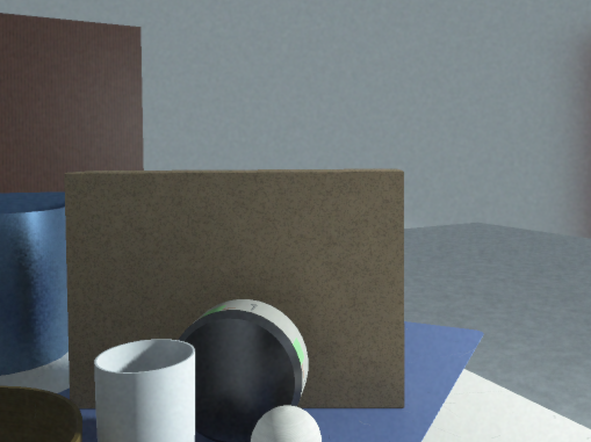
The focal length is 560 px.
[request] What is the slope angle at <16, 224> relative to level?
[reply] 90°
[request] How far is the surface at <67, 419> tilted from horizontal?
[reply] 86°
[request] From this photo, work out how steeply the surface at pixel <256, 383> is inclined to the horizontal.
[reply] 90°
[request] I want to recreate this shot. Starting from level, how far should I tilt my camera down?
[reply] 7°
